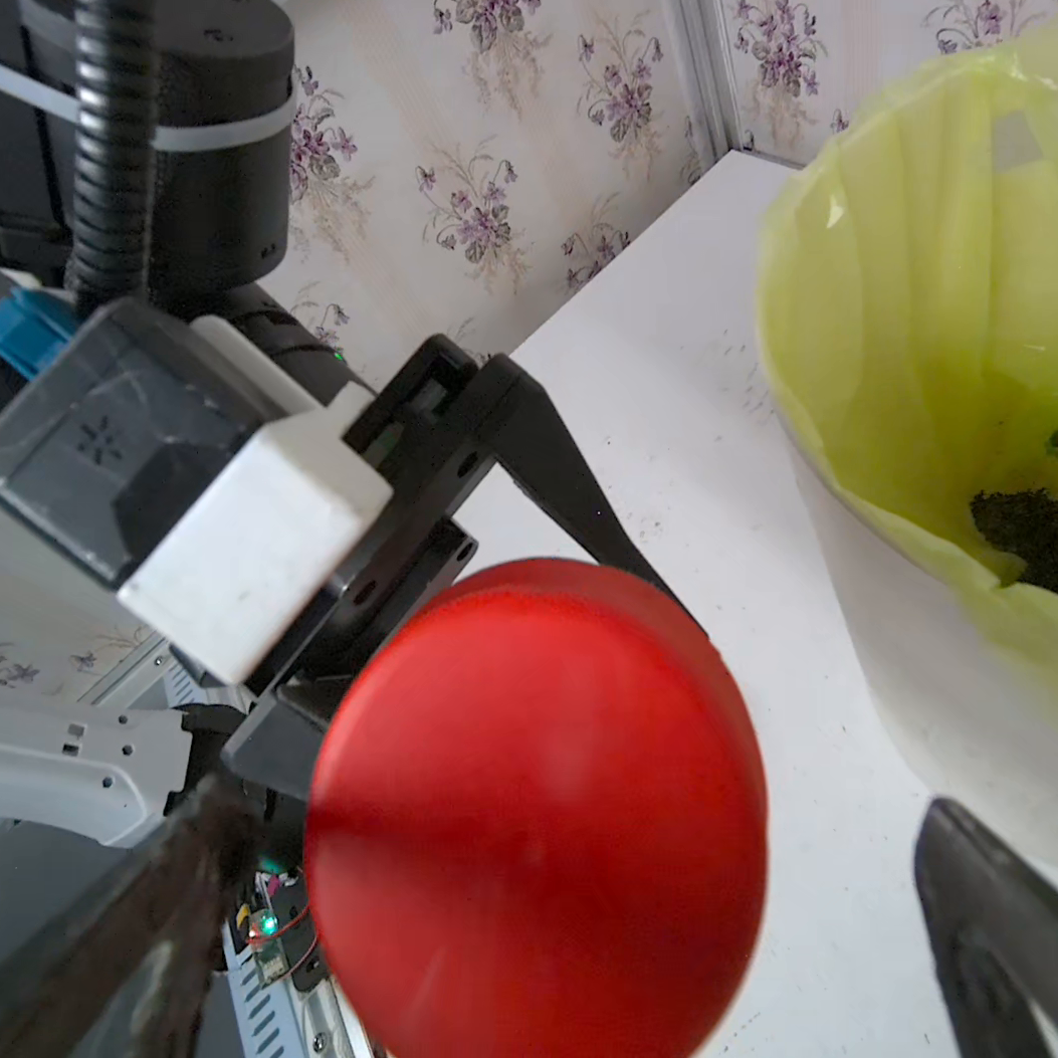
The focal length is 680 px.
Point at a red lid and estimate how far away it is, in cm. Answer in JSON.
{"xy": [536, 829], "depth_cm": 9.5}
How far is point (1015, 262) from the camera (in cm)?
31.9
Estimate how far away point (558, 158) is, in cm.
76.3
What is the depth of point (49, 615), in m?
0.668
